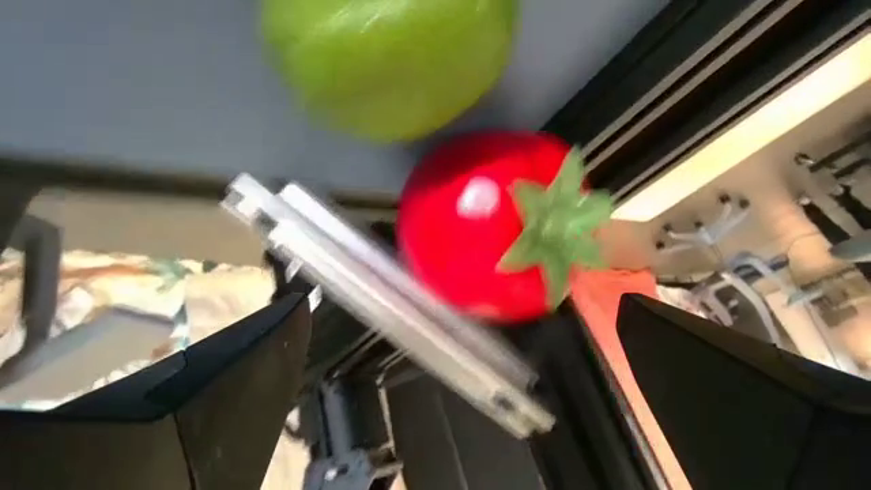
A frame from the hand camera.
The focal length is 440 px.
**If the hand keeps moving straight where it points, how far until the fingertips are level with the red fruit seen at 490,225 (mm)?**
47

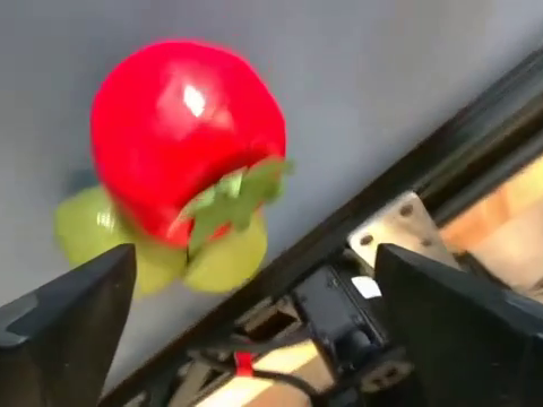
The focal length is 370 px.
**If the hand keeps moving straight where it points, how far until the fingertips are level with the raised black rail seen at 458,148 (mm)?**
137

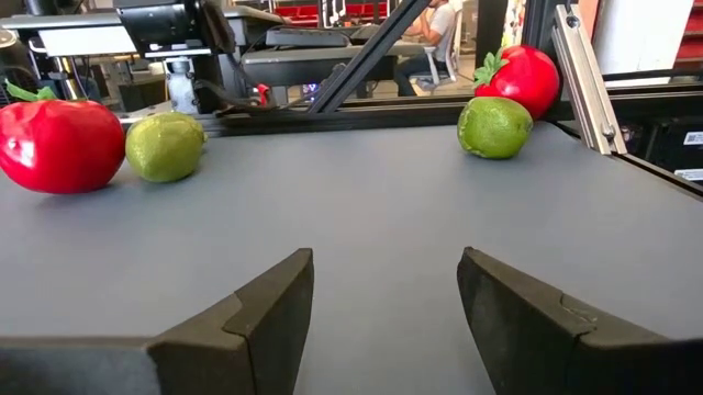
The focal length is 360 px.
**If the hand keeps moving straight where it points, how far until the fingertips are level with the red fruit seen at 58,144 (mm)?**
145

